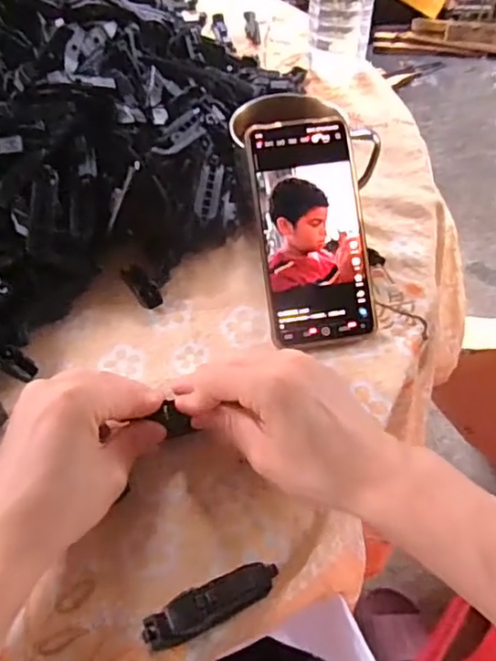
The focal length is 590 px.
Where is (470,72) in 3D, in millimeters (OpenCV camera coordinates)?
(776, -902, 1991)

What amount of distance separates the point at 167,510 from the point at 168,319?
148mm

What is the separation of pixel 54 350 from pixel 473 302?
1246 mm

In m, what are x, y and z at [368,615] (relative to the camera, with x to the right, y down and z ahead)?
(0.203, 0.480, 1.051)

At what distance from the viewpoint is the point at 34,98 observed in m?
0.433

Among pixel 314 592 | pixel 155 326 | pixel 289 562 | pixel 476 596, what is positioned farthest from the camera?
pixel 155 326

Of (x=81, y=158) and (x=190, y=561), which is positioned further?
(x=81, y=158)

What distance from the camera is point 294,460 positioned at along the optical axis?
32.8cm

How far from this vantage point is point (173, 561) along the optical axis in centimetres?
35.0

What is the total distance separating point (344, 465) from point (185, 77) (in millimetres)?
397

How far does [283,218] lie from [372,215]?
12.9cm

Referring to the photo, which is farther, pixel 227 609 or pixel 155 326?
pixel 155 326

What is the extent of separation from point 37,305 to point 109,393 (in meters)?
0.144

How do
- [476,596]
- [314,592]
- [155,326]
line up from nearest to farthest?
1. [476,596]
2. [314,592]
3. [155,326]

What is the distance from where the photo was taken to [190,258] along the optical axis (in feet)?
1.605

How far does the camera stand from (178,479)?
37.6 cm

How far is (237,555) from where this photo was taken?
13.90 inches

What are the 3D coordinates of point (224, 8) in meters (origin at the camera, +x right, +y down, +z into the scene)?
(-0.032, -0.439, 0.760)

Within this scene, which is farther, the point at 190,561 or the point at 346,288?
the point at 346,288

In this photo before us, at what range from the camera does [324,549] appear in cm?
39.9

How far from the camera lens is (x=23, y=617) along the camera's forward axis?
1.075 ft

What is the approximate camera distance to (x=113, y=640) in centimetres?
32.2
